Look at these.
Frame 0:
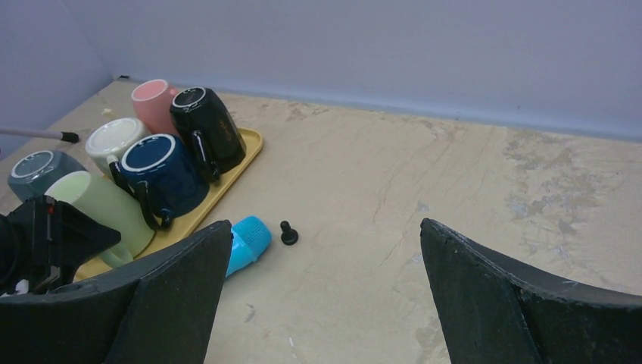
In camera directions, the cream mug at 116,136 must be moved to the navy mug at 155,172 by 0.09 metres to the right, 0.05 metres down and 0.06 metres back.
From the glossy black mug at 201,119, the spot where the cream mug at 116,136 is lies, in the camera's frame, 0.13 metres to the left, 0.02 metres down and 0.02 metres forward.
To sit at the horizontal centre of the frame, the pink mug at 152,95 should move right.
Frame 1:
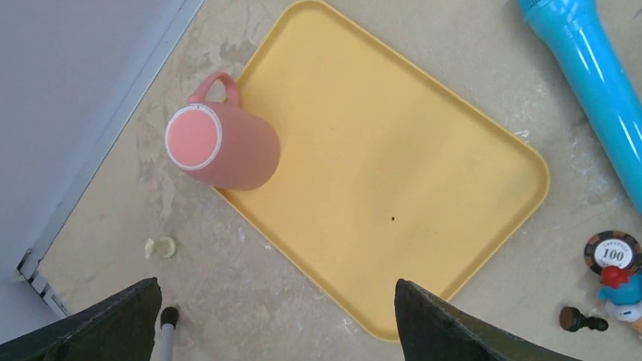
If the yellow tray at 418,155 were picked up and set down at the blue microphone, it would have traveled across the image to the right.
